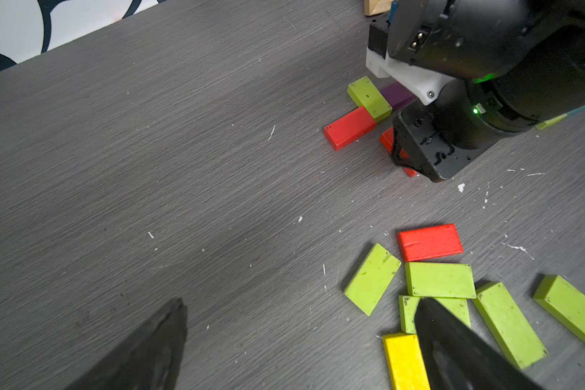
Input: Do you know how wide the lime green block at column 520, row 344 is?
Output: 3.3 cm.
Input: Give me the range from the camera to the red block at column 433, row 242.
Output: 25.2 cm.
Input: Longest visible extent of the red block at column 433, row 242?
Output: 6.1 cm.
